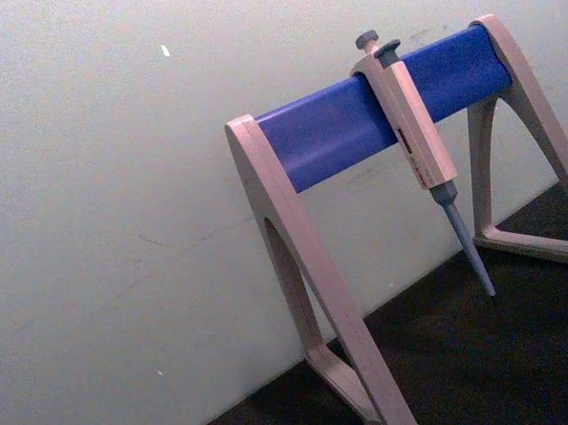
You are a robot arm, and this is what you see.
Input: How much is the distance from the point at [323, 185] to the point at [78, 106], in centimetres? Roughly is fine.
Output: 24 centimetres
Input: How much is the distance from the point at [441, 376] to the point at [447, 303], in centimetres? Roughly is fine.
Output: 7 centimetres
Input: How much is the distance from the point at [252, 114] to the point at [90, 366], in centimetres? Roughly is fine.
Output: 29 centimetres
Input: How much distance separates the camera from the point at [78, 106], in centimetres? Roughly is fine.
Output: 31 centimetres
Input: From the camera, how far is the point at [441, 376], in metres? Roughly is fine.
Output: 0.26 metres
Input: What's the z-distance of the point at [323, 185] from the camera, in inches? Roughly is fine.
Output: 16 inches
